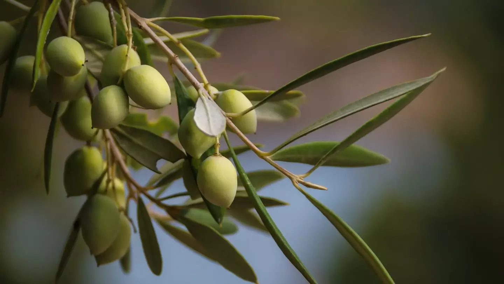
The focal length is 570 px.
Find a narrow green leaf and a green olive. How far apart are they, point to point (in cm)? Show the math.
Narrow green leaf: pixel (339, 64), depth ≈ 17.6 cm
Green olive: pixel (99, 223), depth ≈ 21.3 cm
Offset in the image plane ≈ 10.0 cm
Depth offset = 21.3 - 17.6 = 3.7 cm
Distance = √(offset in the image plane² + depth offset²) = √(10.0² + 3.7²) = 10.7 cm
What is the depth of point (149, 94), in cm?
18.1
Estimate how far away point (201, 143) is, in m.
0.180
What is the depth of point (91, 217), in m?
0.214
